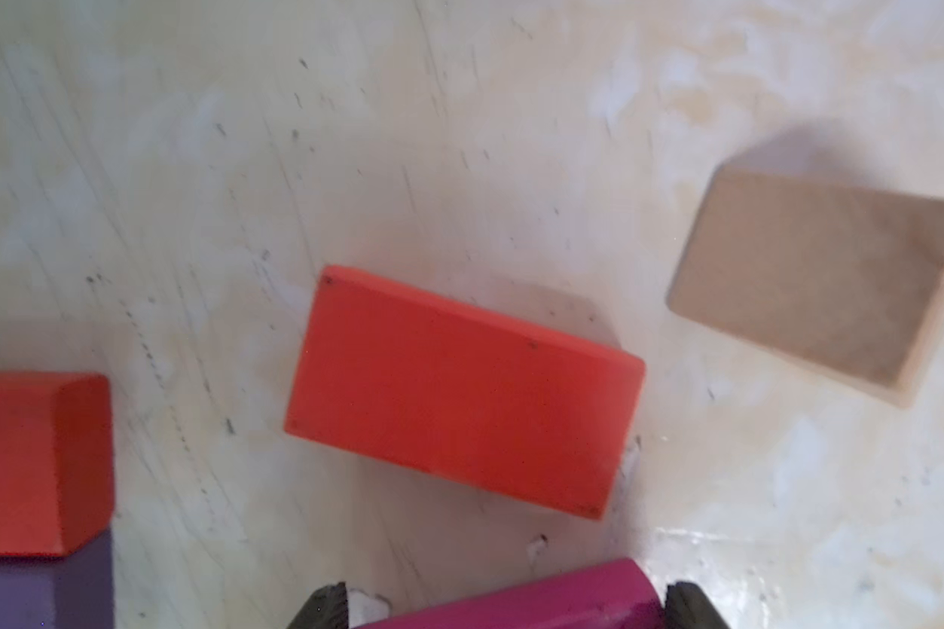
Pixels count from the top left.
Measured across, the orange-red block @ (441, 387) comes to 2.9 cm.
The physical length of the orange-red block @ (441, 387) comes to roughly 5.9 cm.
The distance from the camera to the orange-red block @ (441, 387) is 9.0 cm.
